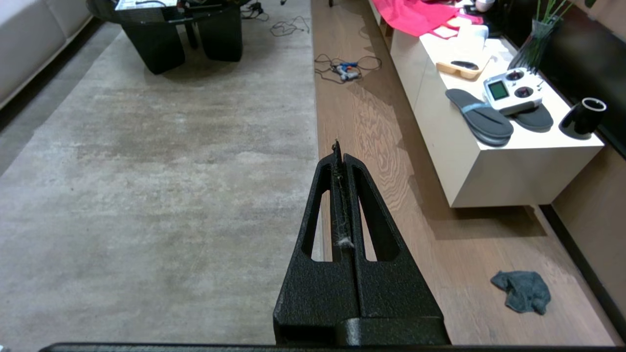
> Give me the depth of the cloth seen at (523, 290). (in meters) Number only.
1.00
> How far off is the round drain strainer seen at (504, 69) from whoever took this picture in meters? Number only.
no round drain strainer in this image
> Where in the image do you see the floor, and how far from the camera (in meters)?
(371, 121), 1.64 m
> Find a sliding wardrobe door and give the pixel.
sliding wardrobe door not found
